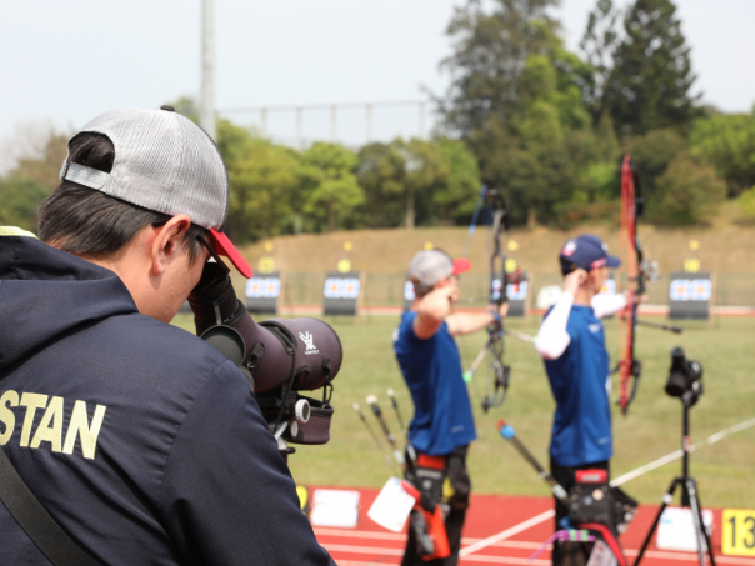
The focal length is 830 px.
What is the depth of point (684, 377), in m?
4.598
